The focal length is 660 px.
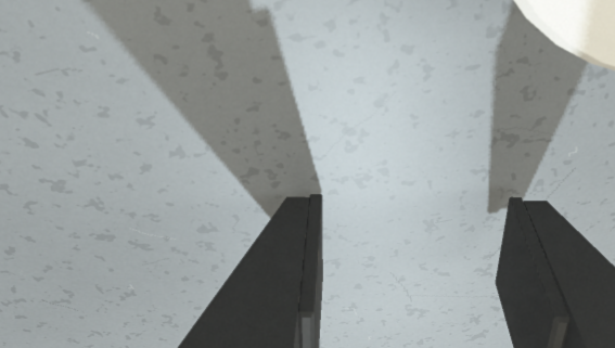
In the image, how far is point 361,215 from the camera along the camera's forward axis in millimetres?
100

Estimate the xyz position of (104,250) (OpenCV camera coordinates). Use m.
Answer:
(-0.032, 0.012, 0.104)

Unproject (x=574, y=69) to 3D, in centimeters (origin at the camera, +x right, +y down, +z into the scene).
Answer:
(3.3, -1.3, 8.0)

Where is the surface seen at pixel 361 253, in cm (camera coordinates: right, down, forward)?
(0.9, 1.3, 10.8)

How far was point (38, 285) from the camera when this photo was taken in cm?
11.0

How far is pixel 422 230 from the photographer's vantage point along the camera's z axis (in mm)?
104

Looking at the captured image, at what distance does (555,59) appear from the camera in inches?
3.11

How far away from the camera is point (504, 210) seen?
0.332ft

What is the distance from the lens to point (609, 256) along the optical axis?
0.112 metres

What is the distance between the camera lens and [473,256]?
0.110 meters

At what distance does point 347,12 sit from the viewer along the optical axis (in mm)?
73

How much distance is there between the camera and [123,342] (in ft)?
0.414
